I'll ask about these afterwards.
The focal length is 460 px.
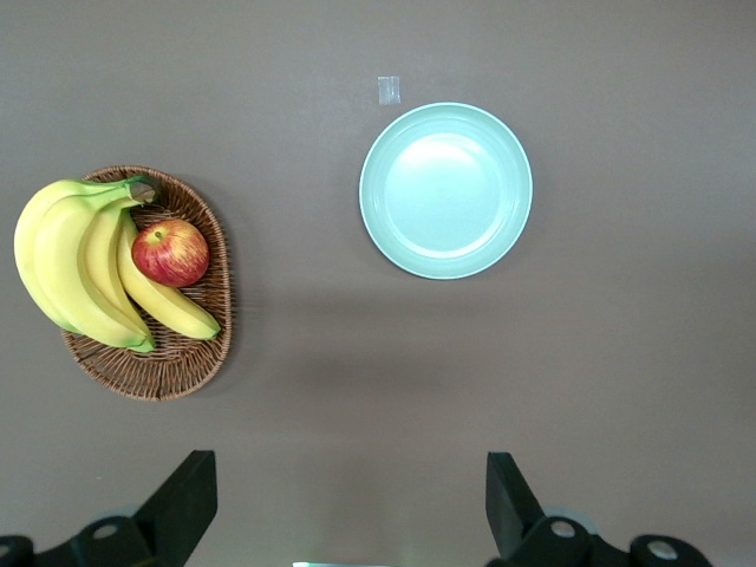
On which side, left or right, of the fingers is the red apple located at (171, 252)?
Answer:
left
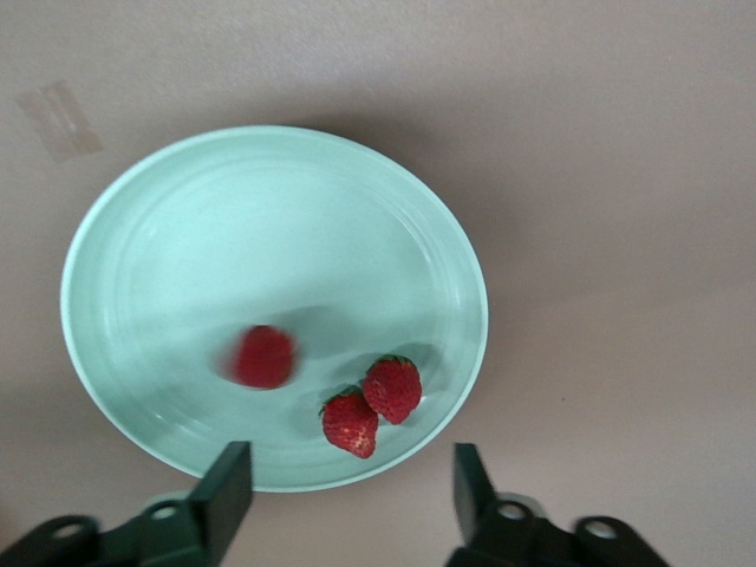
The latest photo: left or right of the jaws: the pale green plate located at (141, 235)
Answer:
left
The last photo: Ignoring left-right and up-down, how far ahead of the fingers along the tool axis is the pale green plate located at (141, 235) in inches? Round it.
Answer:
around 2 inches
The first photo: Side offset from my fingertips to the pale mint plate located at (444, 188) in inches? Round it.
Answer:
right by 3 inches
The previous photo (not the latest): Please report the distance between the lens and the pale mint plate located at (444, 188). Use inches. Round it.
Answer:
around 21 inches
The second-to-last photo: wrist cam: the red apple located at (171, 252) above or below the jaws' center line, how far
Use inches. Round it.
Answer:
up by 3 inches
